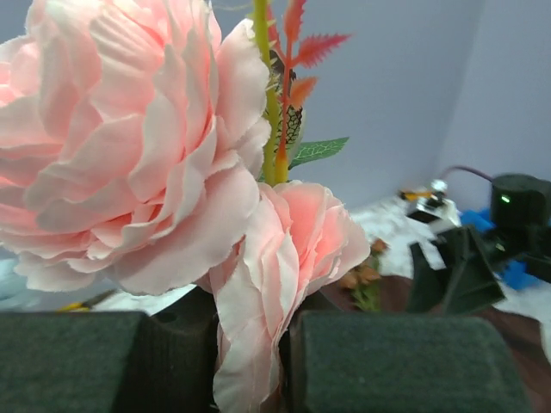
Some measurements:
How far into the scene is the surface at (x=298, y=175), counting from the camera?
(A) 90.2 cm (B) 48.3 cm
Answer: (A)
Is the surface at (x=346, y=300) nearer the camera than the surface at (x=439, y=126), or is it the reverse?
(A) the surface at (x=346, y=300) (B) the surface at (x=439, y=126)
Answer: (A)
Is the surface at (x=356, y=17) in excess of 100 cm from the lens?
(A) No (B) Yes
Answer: (A)
